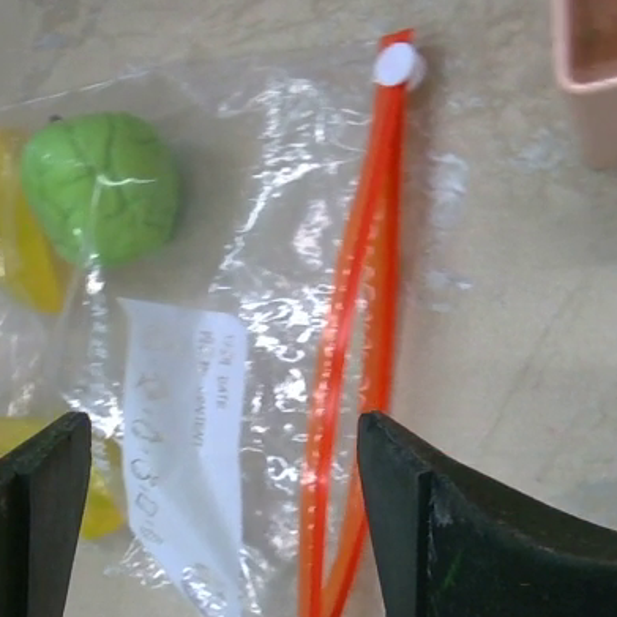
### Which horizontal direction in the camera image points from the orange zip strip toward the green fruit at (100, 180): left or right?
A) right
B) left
B

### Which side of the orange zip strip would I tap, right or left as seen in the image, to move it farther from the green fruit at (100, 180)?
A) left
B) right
A

